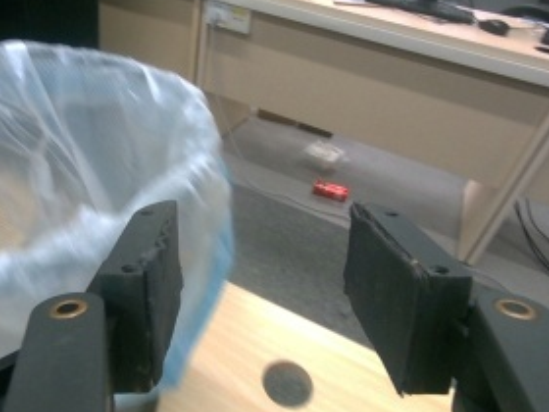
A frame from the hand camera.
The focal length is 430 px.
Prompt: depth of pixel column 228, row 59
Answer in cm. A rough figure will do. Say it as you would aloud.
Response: one hundred fifty-seven centimetres

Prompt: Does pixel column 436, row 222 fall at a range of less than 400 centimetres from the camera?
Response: yes

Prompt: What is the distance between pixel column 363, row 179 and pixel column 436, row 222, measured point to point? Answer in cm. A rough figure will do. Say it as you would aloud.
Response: thirty-six centimetres

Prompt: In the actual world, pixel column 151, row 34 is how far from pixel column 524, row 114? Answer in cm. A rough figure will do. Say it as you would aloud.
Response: one hundred thirty centimetres

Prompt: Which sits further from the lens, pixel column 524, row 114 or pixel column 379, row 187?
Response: pixel column 379, row 187

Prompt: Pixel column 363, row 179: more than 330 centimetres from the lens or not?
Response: no

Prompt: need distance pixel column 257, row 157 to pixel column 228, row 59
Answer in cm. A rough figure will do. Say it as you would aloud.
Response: fifty-two centimetres

